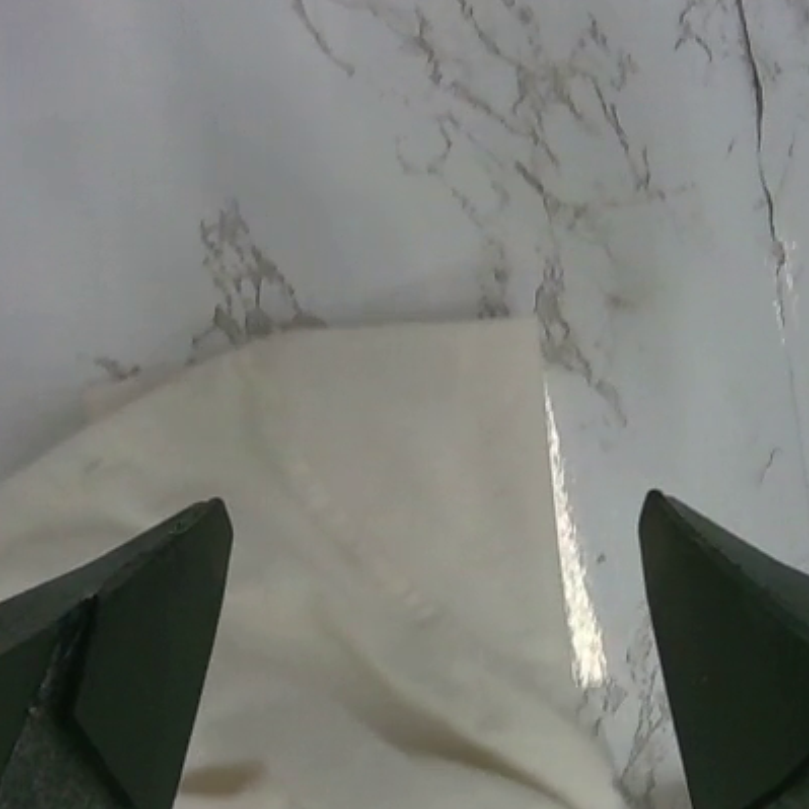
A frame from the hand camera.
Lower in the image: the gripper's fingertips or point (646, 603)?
point (646, 603)
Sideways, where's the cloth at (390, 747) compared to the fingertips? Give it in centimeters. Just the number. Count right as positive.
-1.3
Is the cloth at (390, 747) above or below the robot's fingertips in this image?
below
